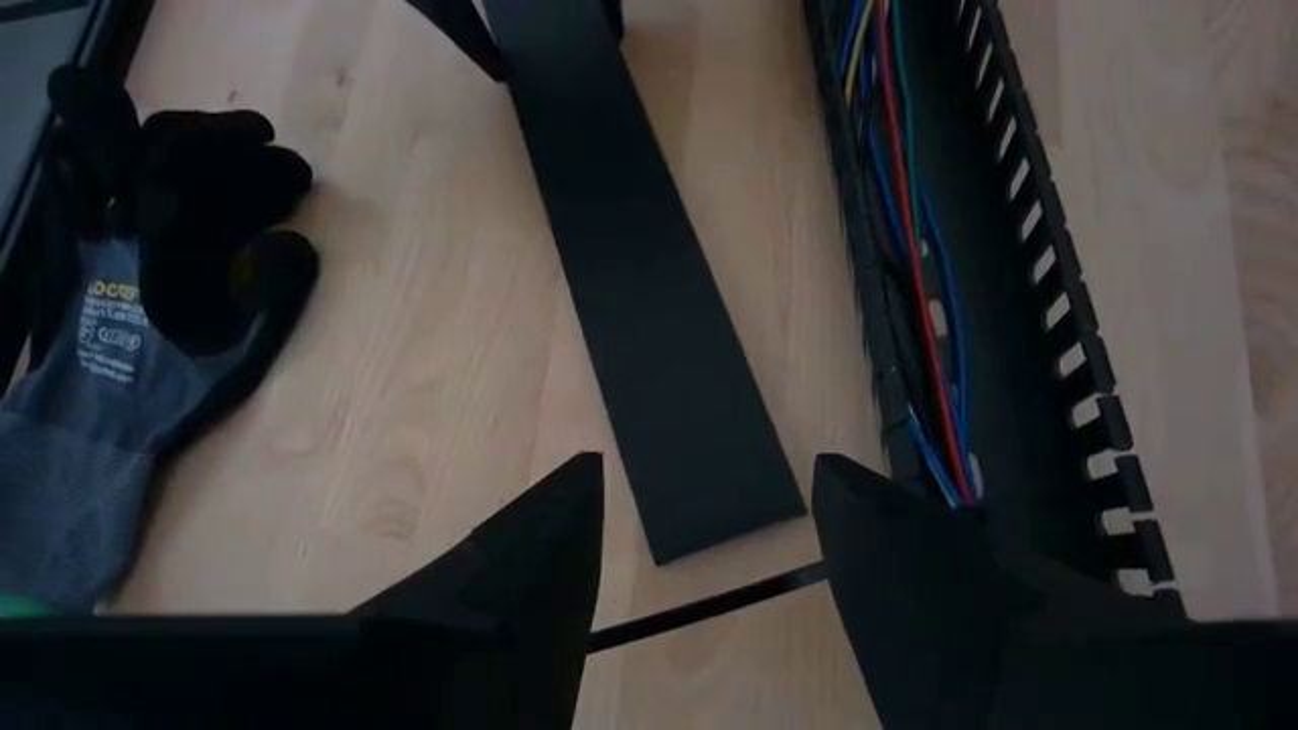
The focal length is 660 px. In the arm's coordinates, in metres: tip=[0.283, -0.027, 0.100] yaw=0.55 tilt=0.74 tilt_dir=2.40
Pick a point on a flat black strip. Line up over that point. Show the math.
Flat black strip: pixel (639, 284)
Going straight down, the gripper lands at: (771, 545)
Error right in the picture ≈ -0.041 m
Error up in the picture ≈ 0.094 m
Picture right, in the arm's axes = (cos(yaw), sin(yaw)) = (cos(0.55), sin(0.55)) = (0.853, 0.523)
Picture up, in the arm's axes = (-sin(yaw), cos(yaw)) = (-0.523, 0.853)
Move = error right * picture right + error up * picture up = -0.041 * (0.853, 0.523) + 0.094 * (-0.523, 0.853) = (-0.084, 0.059) m
New position = tip + move = (0.283, -0.027) + (-0.084, 0.059) = (0.199, 0.032) m
Length of the move = sqrt((-0.084)^2 + 0.059^2) = 0.103 m
Lined up already (within 0.02 m)? 0.103 >= 0.02, so no
